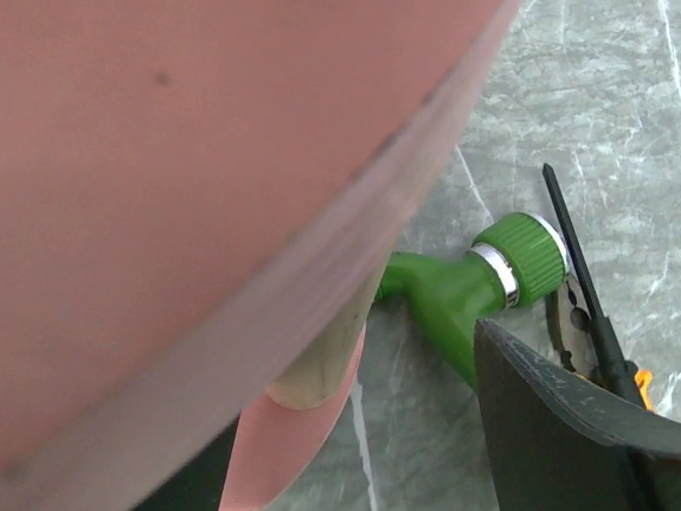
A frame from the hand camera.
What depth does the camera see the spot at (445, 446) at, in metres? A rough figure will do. 0.20 m
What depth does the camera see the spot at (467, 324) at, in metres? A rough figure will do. 0.20 m
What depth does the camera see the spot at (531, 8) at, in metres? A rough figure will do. 0.32 m
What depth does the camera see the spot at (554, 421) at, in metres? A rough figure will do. 0.08 m
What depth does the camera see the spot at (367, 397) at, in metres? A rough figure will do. 0.21 m
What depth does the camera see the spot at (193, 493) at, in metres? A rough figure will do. 0.10 m
